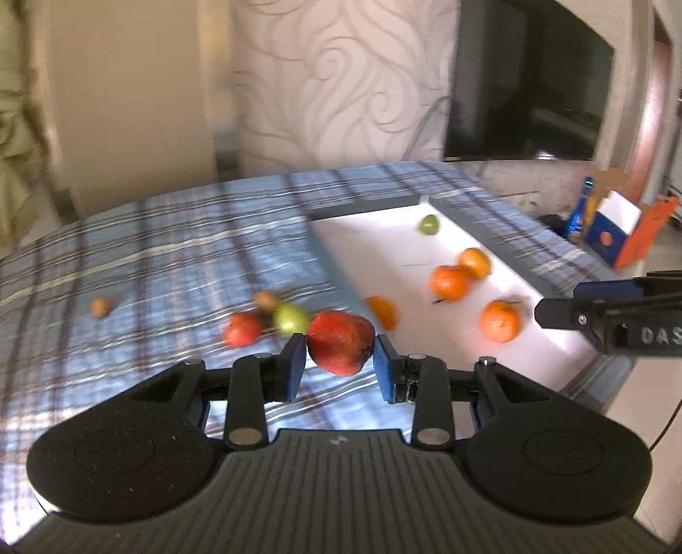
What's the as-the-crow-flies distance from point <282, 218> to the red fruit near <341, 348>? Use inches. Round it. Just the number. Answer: 12
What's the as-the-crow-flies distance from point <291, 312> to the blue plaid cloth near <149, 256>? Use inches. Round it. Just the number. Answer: 9
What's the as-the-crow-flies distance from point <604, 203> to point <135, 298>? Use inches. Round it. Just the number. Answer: 61
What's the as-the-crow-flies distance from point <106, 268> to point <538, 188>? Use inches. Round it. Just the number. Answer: 53
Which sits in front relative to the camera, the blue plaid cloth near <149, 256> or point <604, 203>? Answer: blue plaid cloth near <149, 256>
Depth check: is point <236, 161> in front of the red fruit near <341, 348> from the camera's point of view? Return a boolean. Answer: false
